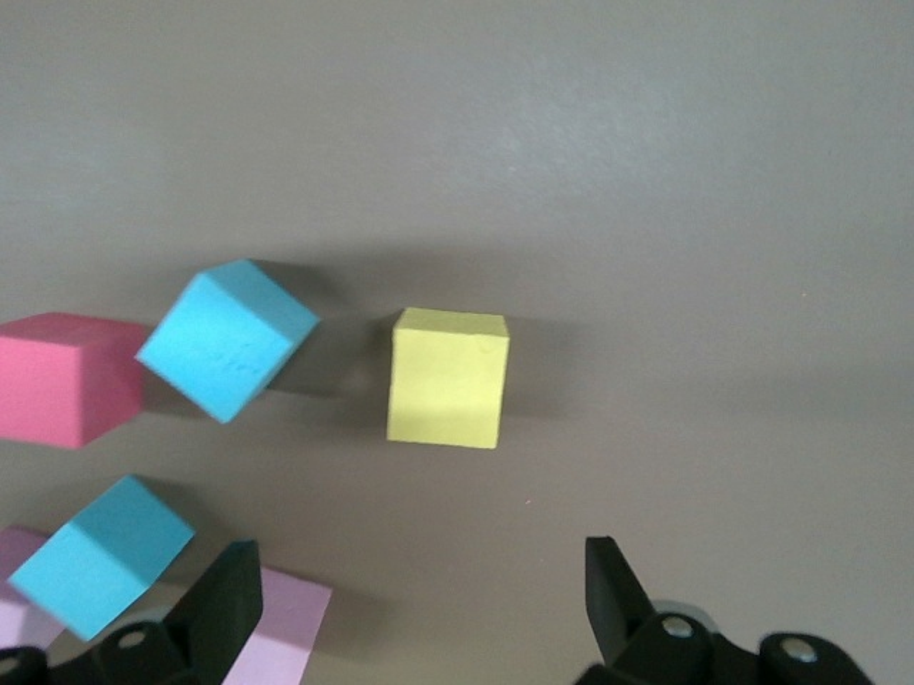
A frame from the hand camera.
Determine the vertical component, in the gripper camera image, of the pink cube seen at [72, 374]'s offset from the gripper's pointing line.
2.8 centimetres up
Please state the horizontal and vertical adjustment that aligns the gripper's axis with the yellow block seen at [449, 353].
0.6 centimetres to the right, 4.0 centimetres up
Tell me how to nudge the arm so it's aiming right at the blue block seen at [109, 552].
19.8 centimetres to the left, 8.3 centimetres down
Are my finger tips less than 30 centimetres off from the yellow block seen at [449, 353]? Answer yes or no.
Yes
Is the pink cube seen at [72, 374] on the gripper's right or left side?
Left
